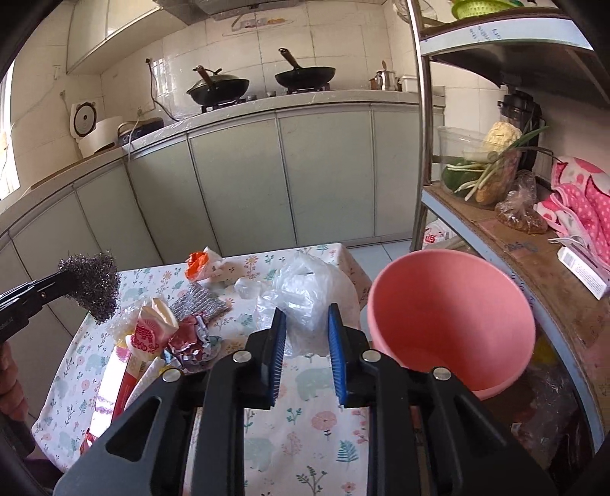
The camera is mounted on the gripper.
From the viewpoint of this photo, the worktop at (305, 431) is 17 cm away.
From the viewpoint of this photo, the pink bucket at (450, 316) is 33 cm away.
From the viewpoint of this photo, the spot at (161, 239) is 108 cm away.
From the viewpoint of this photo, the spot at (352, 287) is 14 cm away.
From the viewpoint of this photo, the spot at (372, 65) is 112 cm away.
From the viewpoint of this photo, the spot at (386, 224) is 114 cm away.
